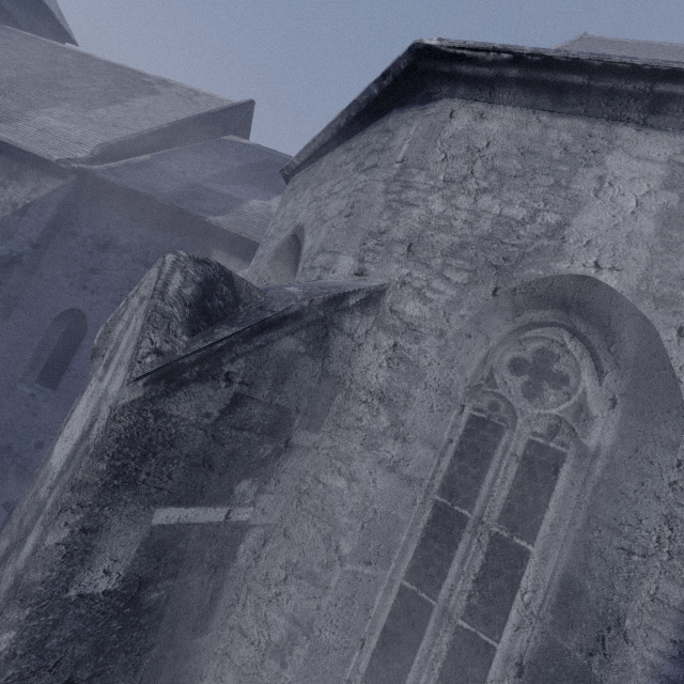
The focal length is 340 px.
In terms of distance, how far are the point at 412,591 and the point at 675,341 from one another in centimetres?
217

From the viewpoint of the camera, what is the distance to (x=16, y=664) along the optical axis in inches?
52.8

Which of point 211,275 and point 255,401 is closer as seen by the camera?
point 211,275

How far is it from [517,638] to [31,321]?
1065 centimetres

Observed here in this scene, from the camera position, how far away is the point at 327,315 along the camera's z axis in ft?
6.62

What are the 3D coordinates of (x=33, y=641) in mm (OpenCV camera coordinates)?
(-1229, 1195, 1363)

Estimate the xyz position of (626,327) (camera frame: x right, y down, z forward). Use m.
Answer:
(1.72, -0.09, 2.06)

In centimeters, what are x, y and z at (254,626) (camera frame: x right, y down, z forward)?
(-54, 176, 211)

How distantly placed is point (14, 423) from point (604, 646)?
10620mm

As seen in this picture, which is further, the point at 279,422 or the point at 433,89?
the point at 433,89

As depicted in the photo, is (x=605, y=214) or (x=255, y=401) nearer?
(x=255, y=401)

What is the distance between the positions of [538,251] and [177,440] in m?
2.37

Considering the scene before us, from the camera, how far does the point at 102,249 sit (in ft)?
27.2

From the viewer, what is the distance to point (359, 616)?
6.99 ft

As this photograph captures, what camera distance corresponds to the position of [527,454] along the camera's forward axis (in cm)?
220

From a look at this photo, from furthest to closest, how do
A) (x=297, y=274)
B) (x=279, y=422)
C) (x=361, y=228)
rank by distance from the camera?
(x=297, y=274)
(x=361, y=228)
(x=279, y=422)

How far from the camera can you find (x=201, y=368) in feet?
5.14

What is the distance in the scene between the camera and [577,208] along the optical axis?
2.22m

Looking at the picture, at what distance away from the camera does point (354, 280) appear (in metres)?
2.47

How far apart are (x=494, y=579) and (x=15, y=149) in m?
12.8

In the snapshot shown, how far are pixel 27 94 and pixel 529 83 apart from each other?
1470 centimetres

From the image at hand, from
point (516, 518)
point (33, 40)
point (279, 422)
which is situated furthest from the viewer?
point (33, 40)

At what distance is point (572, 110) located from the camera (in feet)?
7.72
